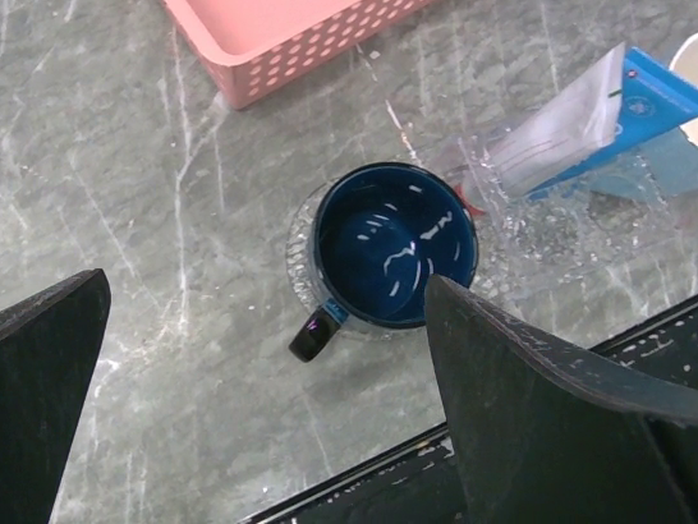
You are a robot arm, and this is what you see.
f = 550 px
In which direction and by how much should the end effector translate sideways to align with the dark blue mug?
right: 7.4cm
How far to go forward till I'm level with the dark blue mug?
15.0cm
